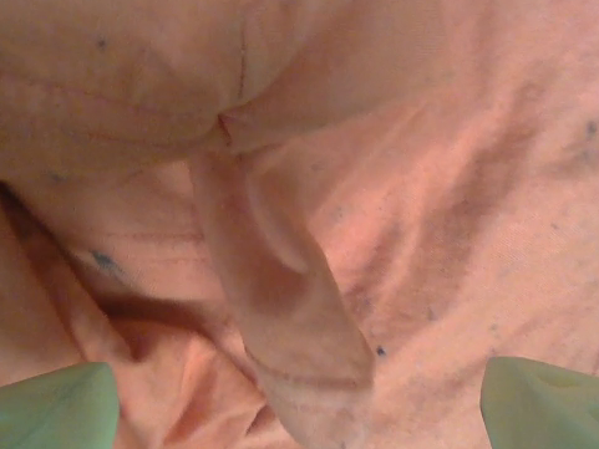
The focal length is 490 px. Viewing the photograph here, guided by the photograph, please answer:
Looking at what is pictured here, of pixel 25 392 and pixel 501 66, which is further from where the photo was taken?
pixel 501 66

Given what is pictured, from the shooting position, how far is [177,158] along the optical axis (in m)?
0.107

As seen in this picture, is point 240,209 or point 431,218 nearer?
point 240,209

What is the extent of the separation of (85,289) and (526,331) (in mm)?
140

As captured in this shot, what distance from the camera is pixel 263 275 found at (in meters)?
0.108

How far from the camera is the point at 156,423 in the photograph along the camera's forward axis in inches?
5.01

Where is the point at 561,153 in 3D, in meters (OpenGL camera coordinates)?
(0.072, 0.020, -0.134)

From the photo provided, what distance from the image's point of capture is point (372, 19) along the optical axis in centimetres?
10.3

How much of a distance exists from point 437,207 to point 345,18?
0.059 meters

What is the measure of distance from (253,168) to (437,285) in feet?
0.237

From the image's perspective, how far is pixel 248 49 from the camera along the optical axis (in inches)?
3.97

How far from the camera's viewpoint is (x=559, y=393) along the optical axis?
75 mm

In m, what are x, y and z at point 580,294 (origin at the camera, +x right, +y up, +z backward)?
(0.093, -0.023, -0.162)

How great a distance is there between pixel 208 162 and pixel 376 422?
0.118 m

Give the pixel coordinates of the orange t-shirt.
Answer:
(287, 327)

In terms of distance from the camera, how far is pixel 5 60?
0.308 feet

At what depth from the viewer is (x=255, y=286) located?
0.354 ft

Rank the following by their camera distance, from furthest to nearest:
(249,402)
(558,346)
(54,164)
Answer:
(558,346), (249,402), (54,164)
